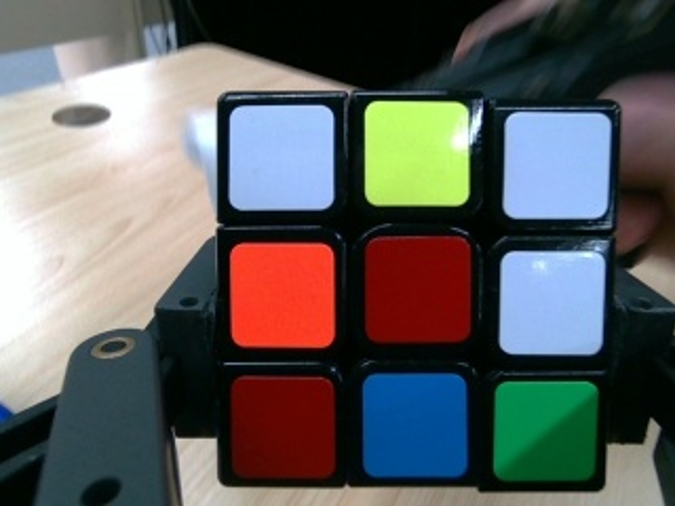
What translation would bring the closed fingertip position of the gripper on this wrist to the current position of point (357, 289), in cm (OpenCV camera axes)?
(-0.8, -0.1, -4.1)

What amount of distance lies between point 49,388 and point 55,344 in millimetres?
26

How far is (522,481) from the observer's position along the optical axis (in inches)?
2.82

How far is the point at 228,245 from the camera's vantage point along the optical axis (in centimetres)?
7.3

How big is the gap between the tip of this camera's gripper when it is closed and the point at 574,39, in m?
0.110

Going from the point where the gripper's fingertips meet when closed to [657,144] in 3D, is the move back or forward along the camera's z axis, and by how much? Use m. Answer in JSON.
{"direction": "forward", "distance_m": 0.018}

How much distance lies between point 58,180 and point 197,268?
0.313 m

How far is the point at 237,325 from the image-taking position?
74 millimetres

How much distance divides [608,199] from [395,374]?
0.137 feet

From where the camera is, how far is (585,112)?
0.219 feet

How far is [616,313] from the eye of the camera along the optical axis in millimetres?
73

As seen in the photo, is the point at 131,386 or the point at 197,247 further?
the point at 197,247

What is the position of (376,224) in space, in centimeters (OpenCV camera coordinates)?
(0.6, -0.4, 7.1)

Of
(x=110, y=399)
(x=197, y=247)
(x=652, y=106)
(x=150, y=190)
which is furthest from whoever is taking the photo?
(x=150, y=190)

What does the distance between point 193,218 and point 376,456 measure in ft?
0.897

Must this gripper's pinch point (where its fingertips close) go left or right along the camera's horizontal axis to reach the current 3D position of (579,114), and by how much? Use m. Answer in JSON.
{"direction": "right", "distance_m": 0.024}

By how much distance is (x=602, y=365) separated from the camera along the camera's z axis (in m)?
0.070

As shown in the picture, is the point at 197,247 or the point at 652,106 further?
the point at 197,247

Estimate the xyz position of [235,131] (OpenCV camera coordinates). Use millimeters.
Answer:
(-16, -19, 71)

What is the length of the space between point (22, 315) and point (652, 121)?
0.941ft

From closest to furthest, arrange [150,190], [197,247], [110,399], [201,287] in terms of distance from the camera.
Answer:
[110,399] → [201,287] → [197,247] → [150,190]

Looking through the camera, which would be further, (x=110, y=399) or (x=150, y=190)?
(x=150, y=190)

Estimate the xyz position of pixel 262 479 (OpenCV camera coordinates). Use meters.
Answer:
(-0.012, 0.038, 0.076)

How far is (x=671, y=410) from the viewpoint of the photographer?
69mm

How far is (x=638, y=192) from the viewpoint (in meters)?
0.154

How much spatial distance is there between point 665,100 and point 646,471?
0.170m

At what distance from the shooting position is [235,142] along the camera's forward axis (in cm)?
7.1
